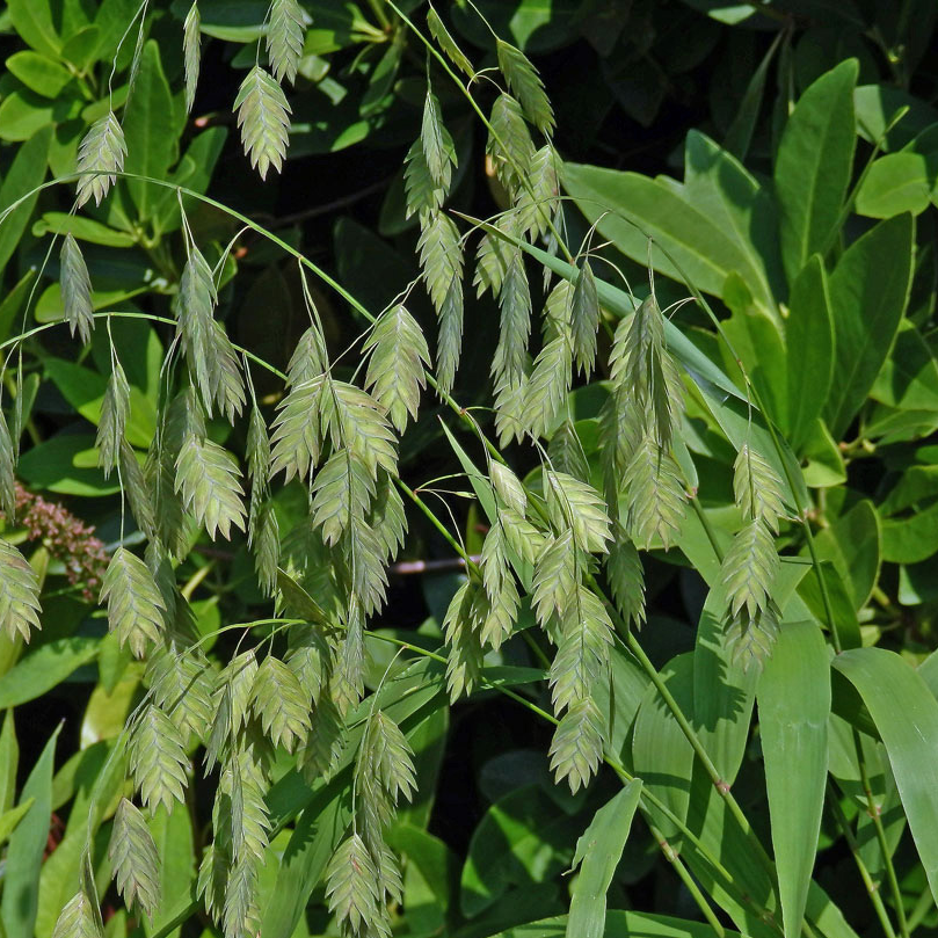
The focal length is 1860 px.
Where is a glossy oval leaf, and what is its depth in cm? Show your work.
Position in the image: (815, 165)
Opposite edges: (797, 270), (841, 62)
Size in pixels = sqrt((841 - 797)**2 + (270 - 62)**2) = 213 px
Actual size ~ 7.2 cm
Distance = focal length * actual size / size in pixels = 1860 * 7.2 / 213 = 62.9 cm
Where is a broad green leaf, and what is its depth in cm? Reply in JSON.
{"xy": [936, 807], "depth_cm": 47.3}
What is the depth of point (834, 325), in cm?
61.5
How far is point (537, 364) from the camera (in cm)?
44.8
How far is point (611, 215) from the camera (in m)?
0.623
